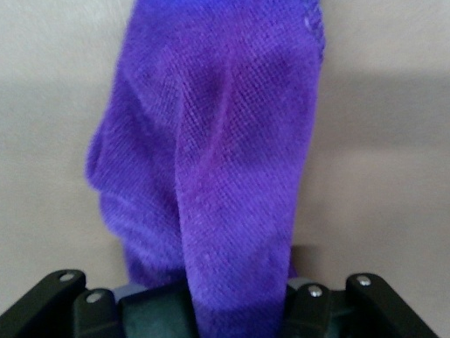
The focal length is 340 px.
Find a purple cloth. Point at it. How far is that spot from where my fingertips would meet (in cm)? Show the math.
Where the fingertips would meet: pixel (235, 261), depth ≈ 16.4 cm
Purple cloth: pixel (201, 140), depth ≈ 11.1 cm
Ahead = object depth − fingertip depth = 11.1 − 16.4 = -5.3 cm
Right of the fingertips ≈ -0.8 cm
Down from the fingertips ≈ -5.9 cm
Straight-line distance = √(ahead² + right² + down²) = √((-5.3)² + (-0.8)² + (-5.9)²) = 8.0 cm
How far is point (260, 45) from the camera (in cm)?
10.9
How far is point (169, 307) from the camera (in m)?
0.108
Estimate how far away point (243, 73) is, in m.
0.109
